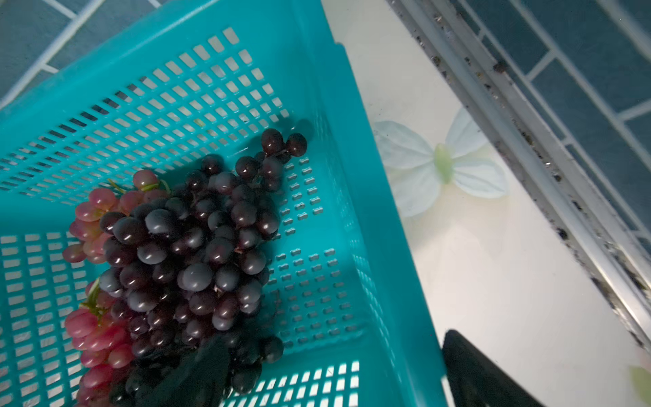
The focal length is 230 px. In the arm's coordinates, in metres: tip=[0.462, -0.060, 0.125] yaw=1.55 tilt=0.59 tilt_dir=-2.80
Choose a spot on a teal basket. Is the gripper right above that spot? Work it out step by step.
Teal basket: pixel (215, 71)
Where the gripper would land: (356, 284)
Offset right in the picture ≈ -0.088 m
Offset up in the picture ≈ 0.143 m
Picture right, in the arm's axes = (cos(yaw), sin(yaw)) = (cos(1.55), sin(1.55)) = (0.021, 1.000)
Picture up, in the arm's axes = (-sin(yaw), cos(yaw)) = (-1.000, 0.021)
Move = offset right × picture right + offset up × picture up = -0.088 × (0.021, 1.000) + 0.143 × (-1.000, 0.021) = (-0.145, -0.085) m
Target = tip + move = (0.462, -0.060) + (-0.145, -0.085) = (0.317, -0.145) m
Length of the move = √((-0.145)² + (-0.085)²) = 0.168 m
Lined up (within 0.02 m)? 0.168 ≥ 0.02, so no
